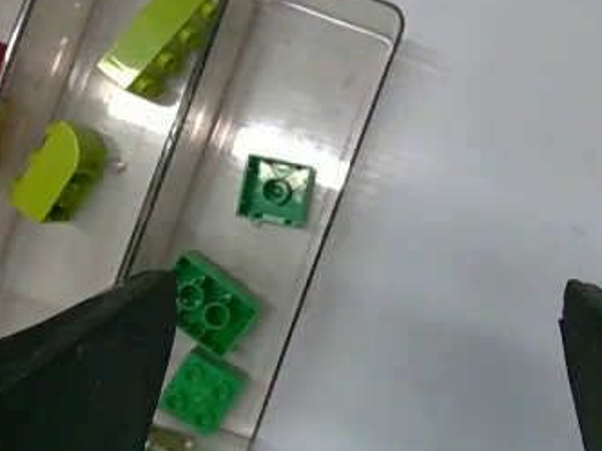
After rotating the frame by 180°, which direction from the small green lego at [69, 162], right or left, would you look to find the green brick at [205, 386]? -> left
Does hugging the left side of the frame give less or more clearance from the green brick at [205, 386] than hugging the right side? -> less
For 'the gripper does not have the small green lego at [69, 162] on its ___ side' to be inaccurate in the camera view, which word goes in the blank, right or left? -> left
